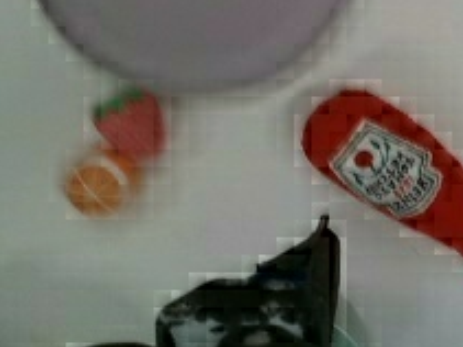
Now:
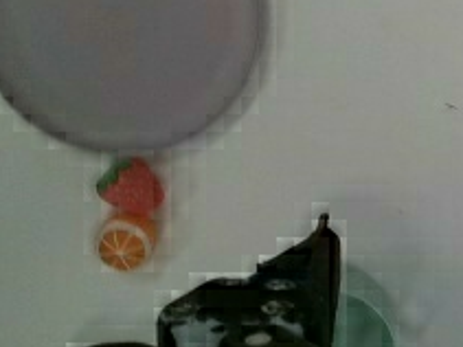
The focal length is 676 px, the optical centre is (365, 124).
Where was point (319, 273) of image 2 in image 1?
on the gripper
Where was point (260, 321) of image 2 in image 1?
on the gripper
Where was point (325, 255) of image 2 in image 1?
on the gripper
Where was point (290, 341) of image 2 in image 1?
on the gripper
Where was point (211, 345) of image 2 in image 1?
on the gripper
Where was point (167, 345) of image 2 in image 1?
on the gripper
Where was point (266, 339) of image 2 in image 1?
on the gripper
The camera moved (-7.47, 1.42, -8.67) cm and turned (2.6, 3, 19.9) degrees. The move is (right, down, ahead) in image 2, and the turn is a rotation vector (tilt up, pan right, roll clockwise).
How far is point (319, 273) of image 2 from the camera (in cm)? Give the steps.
Match in image 1: it moves with the camera, so can't triangulate
Depth by eye ≈ 13.0 cm
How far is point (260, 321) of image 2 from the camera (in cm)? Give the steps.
Match in image 1: it moves with the camera, so can't triangulate
Depth by eye ≈ 10.8 cm
